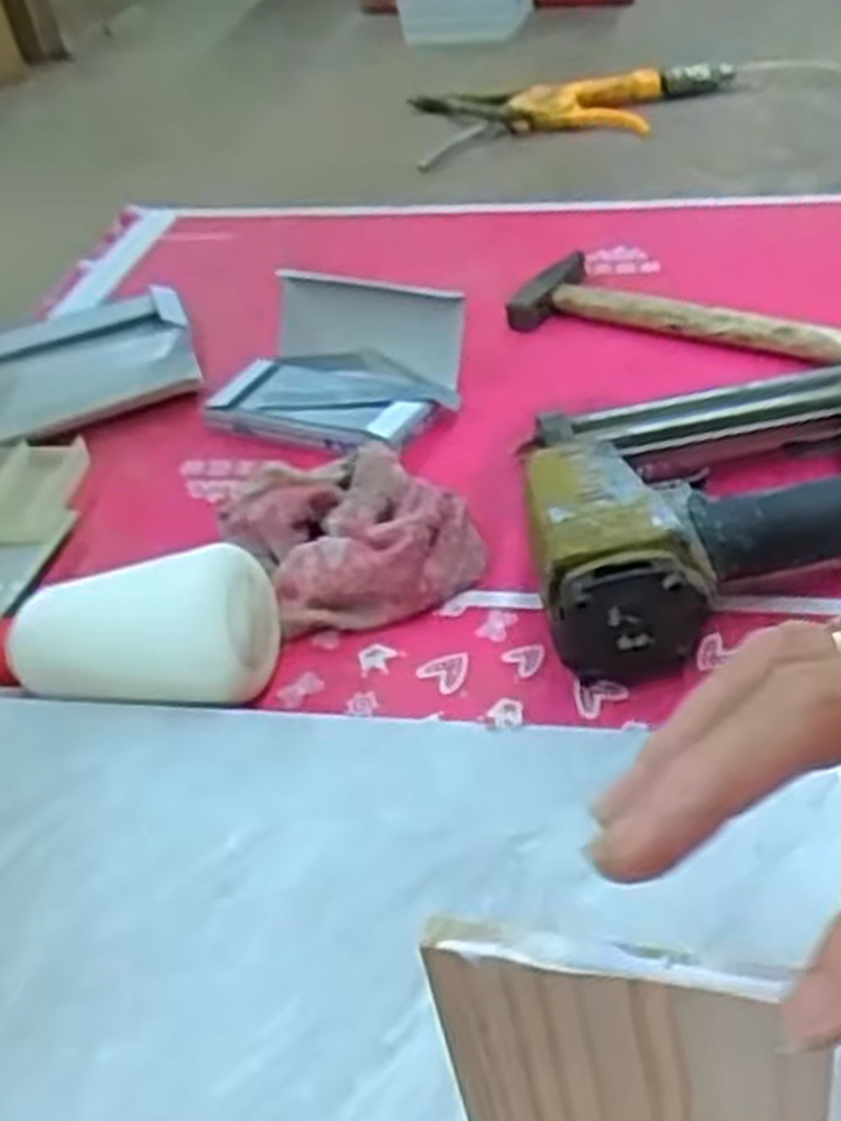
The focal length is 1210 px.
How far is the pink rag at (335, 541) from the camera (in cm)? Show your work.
Opposite edges: (231, 542), (459, 496)
Real size ≈ 10.9 cm
Size in pixels = √((459 − 231)² + (542 − 496)²) = 233 px
Depth = focal length × real size / size in pixels = 1210 × 10.9 / 233 = 56.6 cm
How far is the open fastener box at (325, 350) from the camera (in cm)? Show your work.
Opposite edges: (205, 402), (460, 402)
Real size ≈ 14.1 cm
Size in pixels = 460 − 205 = 255 px
Depth = focal length × real size / size in pixels = 1210 × 14.1 / 255 = 66.9 cm
